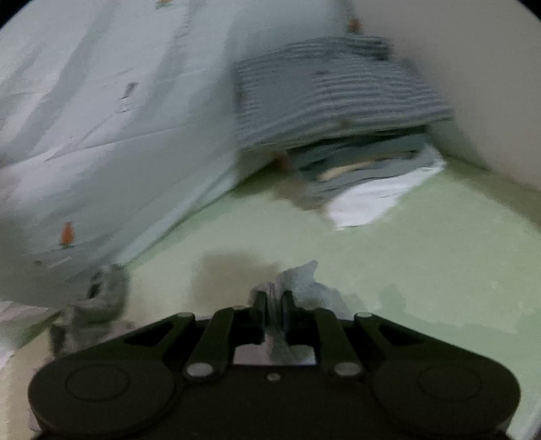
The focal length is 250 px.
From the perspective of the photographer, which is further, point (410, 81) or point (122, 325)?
point (122, 325)

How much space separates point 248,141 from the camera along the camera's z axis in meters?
0.295

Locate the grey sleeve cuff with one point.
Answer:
(304, 281)

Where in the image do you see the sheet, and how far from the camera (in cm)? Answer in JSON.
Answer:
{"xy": [422, 254], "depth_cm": 29.2}

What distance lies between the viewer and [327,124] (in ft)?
0.887

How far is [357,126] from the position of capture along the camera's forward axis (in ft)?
0.885

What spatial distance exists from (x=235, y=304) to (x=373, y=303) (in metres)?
0.179

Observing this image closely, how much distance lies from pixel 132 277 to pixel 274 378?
514mm

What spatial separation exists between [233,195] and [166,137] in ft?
0.741

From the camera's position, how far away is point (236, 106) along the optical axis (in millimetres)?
442

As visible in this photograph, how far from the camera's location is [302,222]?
42.4cm

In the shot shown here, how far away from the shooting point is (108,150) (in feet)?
1.118

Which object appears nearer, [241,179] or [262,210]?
[262,210]

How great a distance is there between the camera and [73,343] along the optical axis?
307 millimetres

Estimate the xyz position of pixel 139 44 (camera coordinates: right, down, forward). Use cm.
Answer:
(-22.8, -32.0, 28.1)

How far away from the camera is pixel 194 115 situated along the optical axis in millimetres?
403

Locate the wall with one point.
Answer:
(473, 68)

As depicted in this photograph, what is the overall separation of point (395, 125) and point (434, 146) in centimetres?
29.8

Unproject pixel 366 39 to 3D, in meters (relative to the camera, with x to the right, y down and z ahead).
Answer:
(0.165, -0.364, 0.338)
